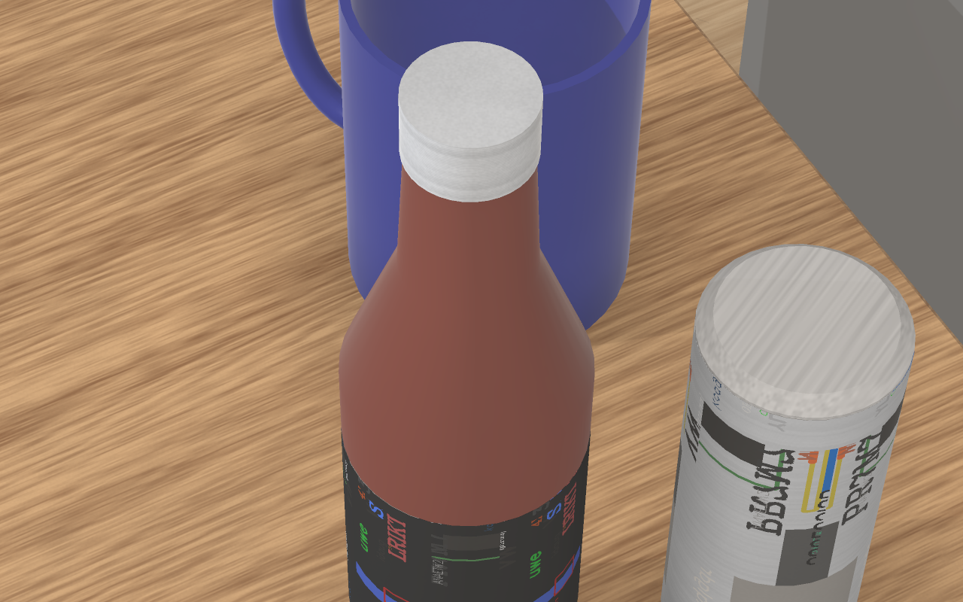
I'd like to know which is nearer the camera: the surface at column 592, row 156 or the can @ column 786, row 428.
A: the can @ column 786, row 428
B: the surface at column 592, row 156
A
Now determine: the surface at column 660, row 274 or the bottle @ column 466, row 360, which is farther from the camera?
A: the bottle @ column 466, row 360
B: the surface at column 660, row 274
B
Estimate the distance between the camera and the surface at column 852, row 503.
A: 667 mm
B: 459 mm
A
